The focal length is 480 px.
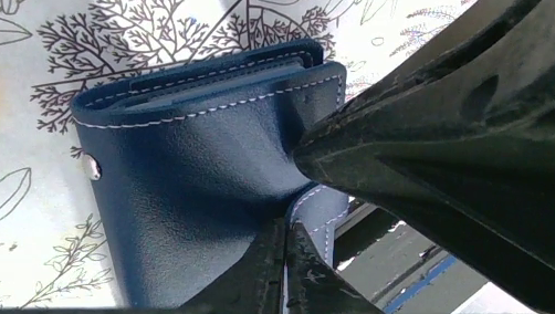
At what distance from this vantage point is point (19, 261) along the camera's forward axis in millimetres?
132

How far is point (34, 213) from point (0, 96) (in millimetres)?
34

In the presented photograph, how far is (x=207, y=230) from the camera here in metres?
0.139

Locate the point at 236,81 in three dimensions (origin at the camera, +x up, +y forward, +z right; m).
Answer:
(0.020, 0.128, -0.011)

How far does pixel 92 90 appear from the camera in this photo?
117 mm

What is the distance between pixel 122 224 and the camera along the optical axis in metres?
0.128

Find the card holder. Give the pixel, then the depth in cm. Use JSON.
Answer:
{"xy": [185, 166], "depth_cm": 12.4}

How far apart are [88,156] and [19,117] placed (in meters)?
0.018

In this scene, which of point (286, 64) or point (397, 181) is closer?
point (397, 181)

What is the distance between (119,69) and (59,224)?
0.156ft

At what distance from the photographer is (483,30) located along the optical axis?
0.081 meters

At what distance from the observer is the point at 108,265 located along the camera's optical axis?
14.8cm

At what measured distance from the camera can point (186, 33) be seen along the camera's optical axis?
0.124 metres

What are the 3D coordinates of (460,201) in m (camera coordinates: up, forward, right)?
(-0.010, 0.100, 0.039)

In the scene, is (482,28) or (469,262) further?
(469,262)

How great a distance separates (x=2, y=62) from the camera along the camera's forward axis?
0.106m

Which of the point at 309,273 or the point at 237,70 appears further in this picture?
the point at 237,70
